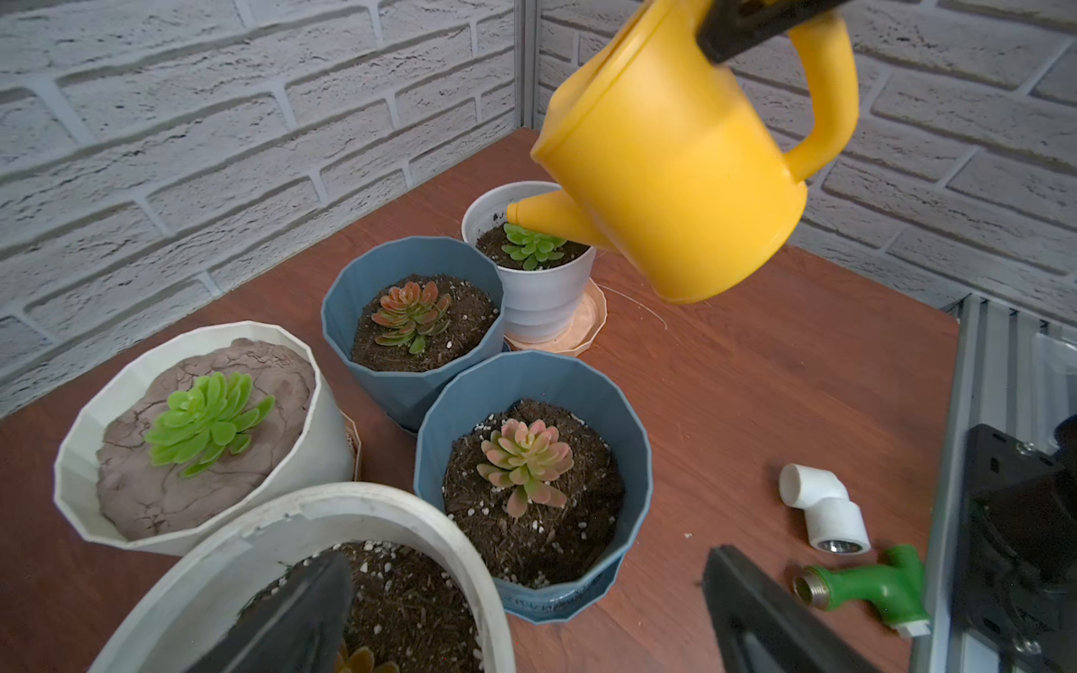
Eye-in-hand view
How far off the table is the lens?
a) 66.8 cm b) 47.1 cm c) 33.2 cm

c)

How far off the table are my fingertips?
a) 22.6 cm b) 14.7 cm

a)

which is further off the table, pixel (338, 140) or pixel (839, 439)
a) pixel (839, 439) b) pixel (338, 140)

b)

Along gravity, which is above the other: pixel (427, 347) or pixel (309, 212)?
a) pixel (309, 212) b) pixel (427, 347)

b)

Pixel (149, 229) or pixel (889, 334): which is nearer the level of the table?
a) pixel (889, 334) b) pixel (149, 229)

a)

